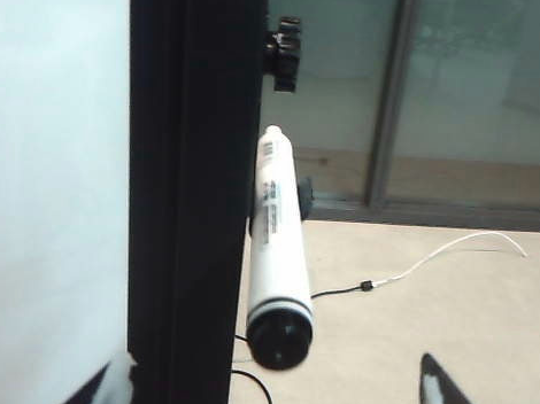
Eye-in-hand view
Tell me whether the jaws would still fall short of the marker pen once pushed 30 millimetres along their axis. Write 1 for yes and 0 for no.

1

